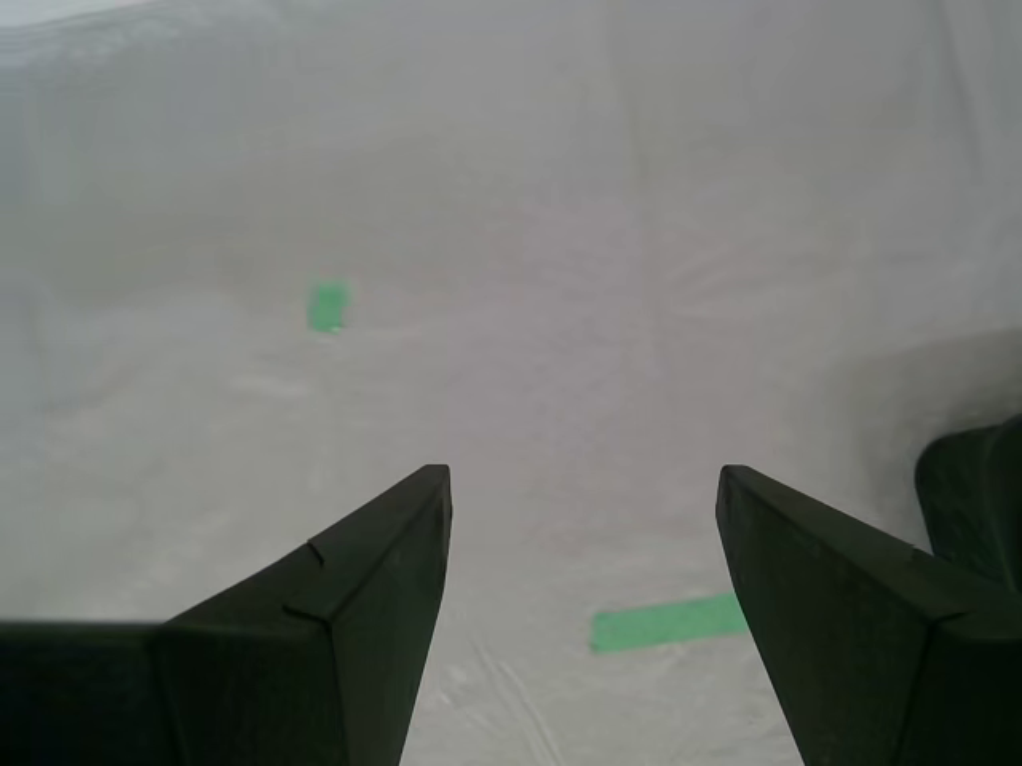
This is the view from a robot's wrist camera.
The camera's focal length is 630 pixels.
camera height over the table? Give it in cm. 31.9
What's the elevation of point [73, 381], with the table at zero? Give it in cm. 0.0
